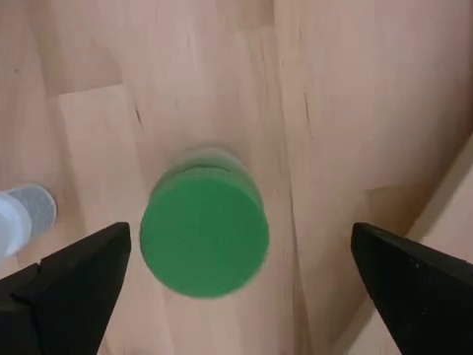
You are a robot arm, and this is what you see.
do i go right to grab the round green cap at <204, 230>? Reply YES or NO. NO.
